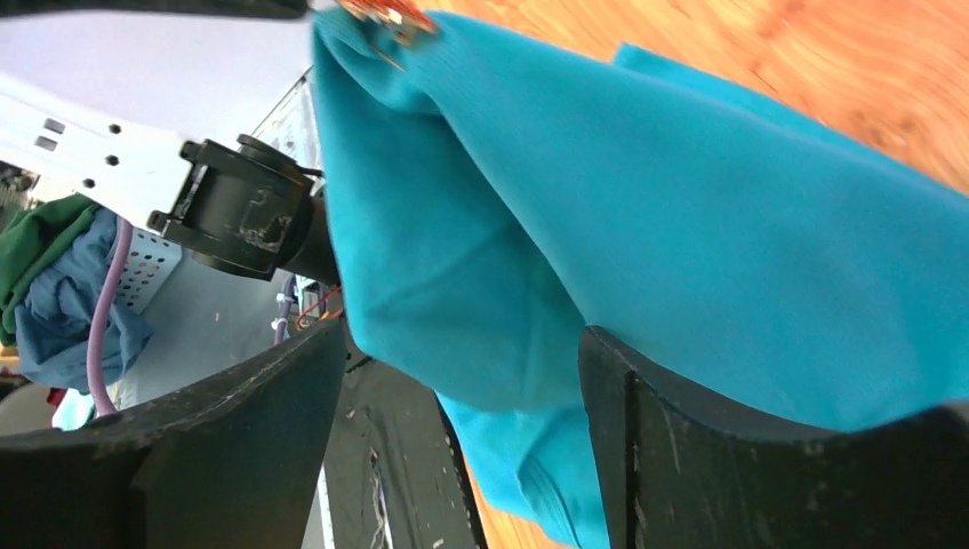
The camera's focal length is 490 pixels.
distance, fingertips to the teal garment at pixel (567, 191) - 0.05 m.
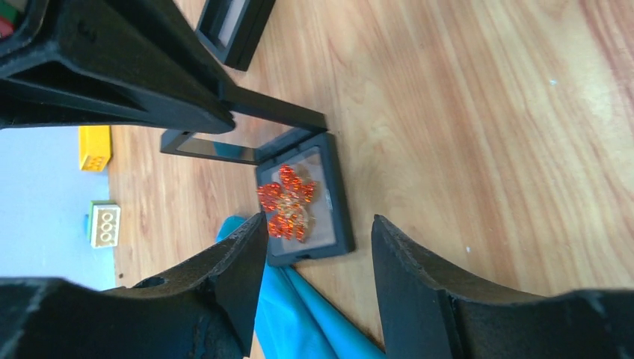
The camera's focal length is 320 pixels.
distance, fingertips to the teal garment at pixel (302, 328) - 0.09 m.
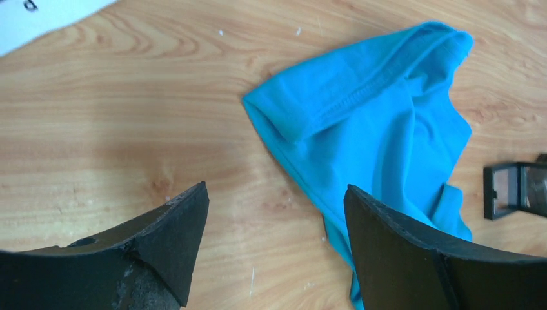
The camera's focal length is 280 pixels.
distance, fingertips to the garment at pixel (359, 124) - 0.12 m.
